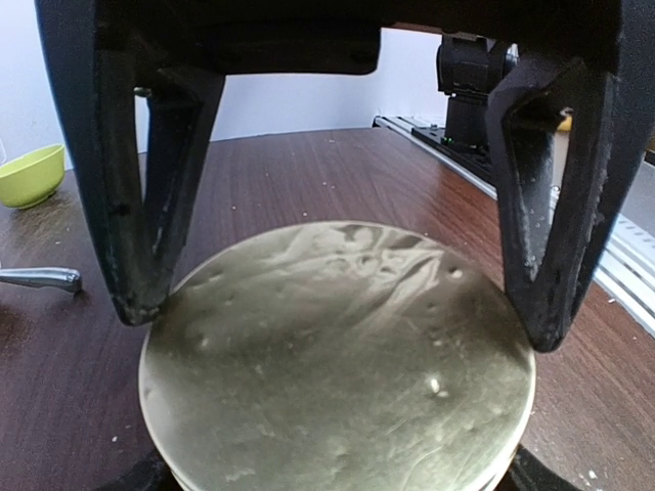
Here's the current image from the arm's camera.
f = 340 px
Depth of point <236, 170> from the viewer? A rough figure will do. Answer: Around 13 in.
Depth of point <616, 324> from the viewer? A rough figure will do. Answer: Around 6 in.
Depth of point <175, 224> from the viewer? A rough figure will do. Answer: Around 3 in.
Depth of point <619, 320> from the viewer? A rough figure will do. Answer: Around 6 in.
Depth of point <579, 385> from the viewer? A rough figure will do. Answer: Around 5 in.
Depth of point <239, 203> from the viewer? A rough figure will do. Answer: Around 11 in.
